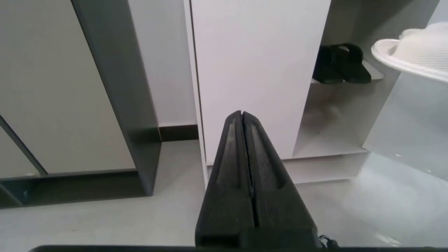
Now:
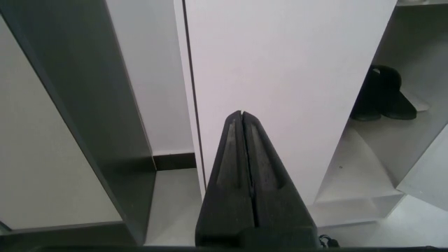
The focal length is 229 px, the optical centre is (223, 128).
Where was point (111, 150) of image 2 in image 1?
[129, 108]
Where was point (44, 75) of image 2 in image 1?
[89, 37]
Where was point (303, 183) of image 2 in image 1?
[283, 137]
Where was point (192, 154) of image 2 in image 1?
[194, 126]
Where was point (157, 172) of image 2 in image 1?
[162, 143]
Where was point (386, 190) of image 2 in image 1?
[354, 148]
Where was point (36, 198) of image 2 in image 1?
[70, 143]
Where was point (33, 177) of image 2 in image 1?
[71, 123]
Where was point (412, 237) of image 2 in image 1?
[378, 192]
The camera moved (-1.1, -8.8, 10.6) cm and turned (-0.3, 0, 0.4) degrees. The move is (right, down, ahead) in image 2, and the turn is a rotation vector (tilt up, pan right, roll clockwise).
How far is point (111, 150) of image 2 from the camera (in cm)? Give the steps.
Same point in image 1: (129, 108)
Lens distortion: small
With the camera's turn undone = (129, 108) rotated by (0.3, 0, -0.4) degrees = (129, 107)
Disparity in y = 107 - 150 = -43 px
Pixels from centre = 107 - 128 = -21 px
Depth = (focal length · move down - pixels from centre · move ahead) / disparity = (229 · (-8.8) - (-21) · 10.6) / (-43) = (-2015.2 - (-222.6)) / (-43) = -1792.6 / (-43) = 41.7 cm
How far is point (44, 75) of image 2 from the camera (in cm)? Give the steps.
Same point in image 1: (89, 37)
Lens distortion: small
With the camera's turn undone = (89, 37) rotated by (0.3, 0, -0.4) degrees = (88, 37)
Disparity in x = 88 - 44 = 44 px
Pixels from centre = 88 - 223 = -135 px
Depth = (focal length · move right - pixels from centre · move ahead) / disparity = (229 · (-1.1) - (-135) · 10.6) / 44 = (-251.9 - (-1431)) / 44 = 1179.1 / 44 = 26.8 cm
